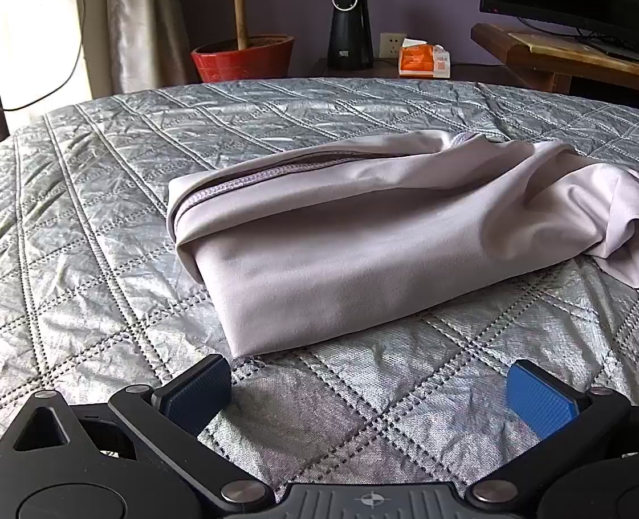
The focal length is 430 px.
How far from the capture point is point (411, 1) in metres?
1.129

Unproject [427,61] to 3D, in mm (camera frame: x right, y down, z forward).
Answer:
(259, -502, 977)

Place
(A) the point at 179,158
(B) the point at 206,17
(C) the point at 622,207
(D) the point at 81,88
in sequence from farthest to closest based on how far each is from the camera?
(B) the point at 206,17 > (D) the point at 81,88 > (A) the point at 179,158 > (C) the point at 622,207

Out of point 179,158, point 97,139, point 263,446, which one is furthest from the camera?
point 97,139

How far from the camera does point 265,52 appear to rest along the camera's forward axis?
0.879m

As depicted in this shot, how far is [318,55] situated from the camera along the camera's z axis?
1224 mm

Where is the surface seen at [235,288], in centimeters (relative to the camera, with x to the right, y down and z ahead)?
(-3.3, 1.1, 16.6)

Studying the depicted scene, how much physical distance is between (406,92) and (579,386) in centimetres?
37.6

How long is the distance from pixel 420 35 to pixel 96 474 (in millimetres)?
1388

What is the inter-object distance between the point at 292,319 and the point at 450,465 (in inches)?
3.08

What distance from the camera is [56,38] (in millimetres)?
834

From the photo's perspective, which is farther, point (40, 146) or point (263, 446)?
point (40, 146)

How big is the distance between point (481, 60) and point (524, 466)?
4.579 ft

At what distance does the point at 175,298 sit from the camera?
0.198 metres

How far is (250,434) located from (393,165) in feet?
0.471

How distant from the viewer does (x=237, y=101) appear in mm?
439

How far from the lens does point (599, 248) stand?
0.189 metres

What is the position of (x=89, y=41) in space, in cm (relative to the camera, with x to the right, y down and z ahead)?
(-60.3, -55.1, 87.8)

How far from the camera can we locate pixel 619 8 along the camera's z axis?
2.514 ft

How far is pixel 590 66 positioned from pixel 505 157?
839mm

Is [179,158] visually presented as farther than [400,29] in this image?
No

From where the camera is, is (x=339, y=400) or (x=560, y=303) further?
(x=560, y=303)

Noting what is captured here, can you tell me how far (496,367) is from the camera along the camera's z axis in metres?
0.151
